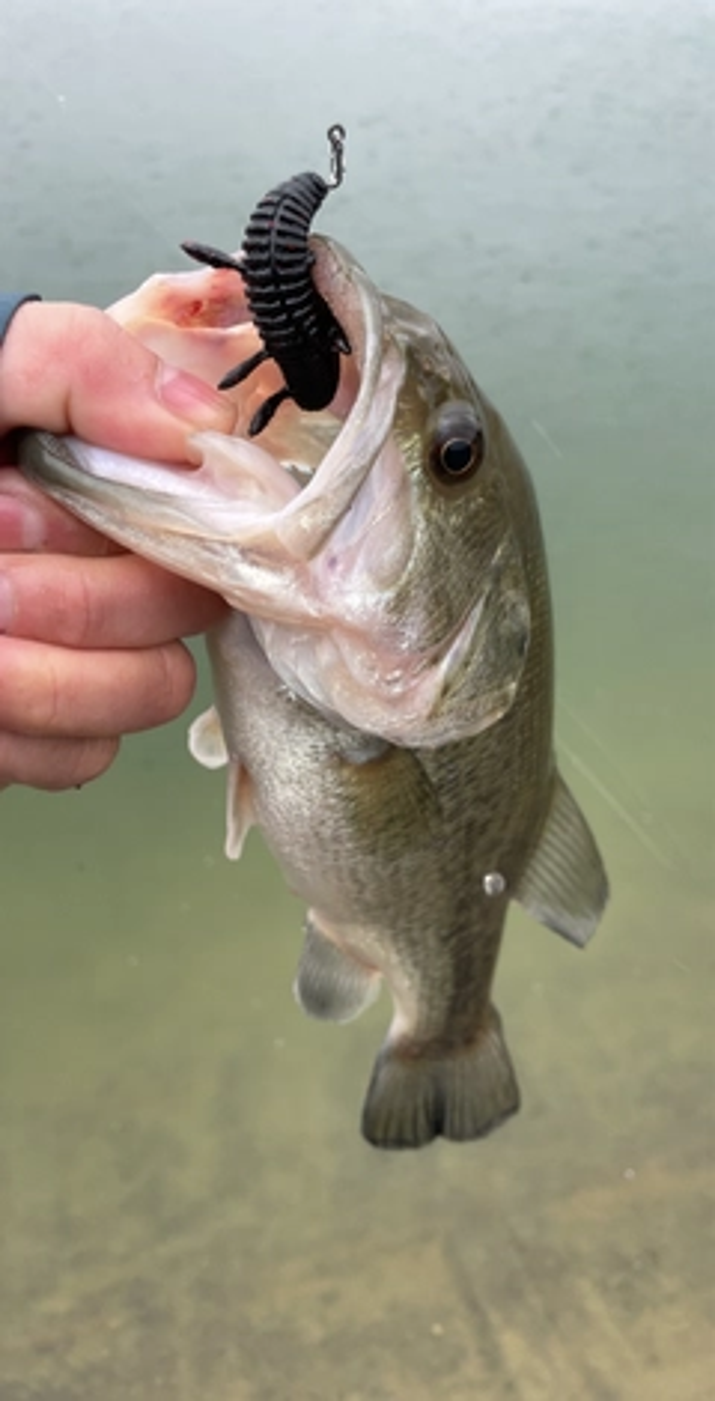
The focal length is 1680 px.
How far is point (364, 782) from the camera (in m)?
0.516
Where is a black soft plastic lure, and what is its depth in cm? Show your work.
Location: (287, 293)
Endpoints: (254, 436), (332, 126)
Span in the image = √((332 − 254)² + (436 − 126)²) = 320 px
Real span ≈ 7.5 cm
Distance from the camera = focal length × real span ÷ span in the image = 1680 × 7.5 ÷ 320 = 39.4 cm
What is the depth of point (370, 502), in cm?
43.4
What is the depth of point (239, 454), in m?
0.435
